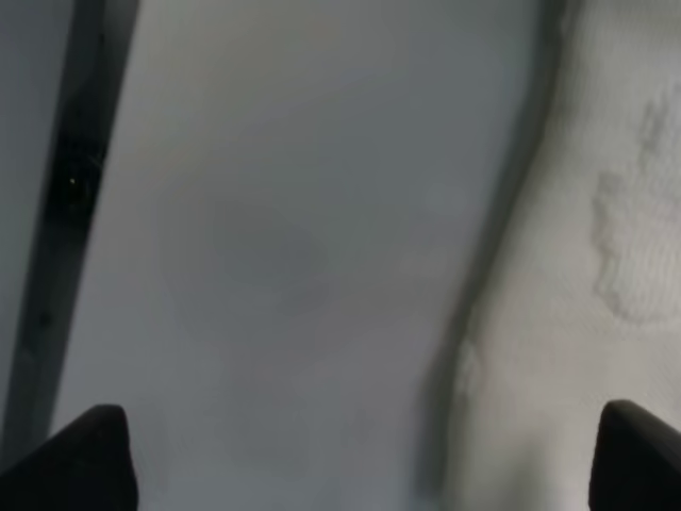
distance from camera to the point at (348, 333) in metres?
Answer: about 0.140 m
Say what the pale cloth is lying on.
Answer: The pale cloth is lying on a smooth grey surface.
From the camera, how far is the cream towel seen at (607, 245) in metres?
Answer: about 0.130 m
how far away is the point at (206, 233) from the camera in this shot
In metres, please.
Answer: about 0.136 m
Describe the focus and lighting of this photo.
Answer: Blurry and dimly lit.
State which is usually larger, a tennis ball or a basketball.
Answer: A basketball is usually larger than a tennis ball.
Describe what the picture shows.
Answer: A blurry close-up shows a cream cloth with a raised pattern on a plain grey surface, with a dark gap on the left and two dark gripper tips at the bottom corners.
The point at (143, 202) — depth in metres?
Answer: about 0.134 m
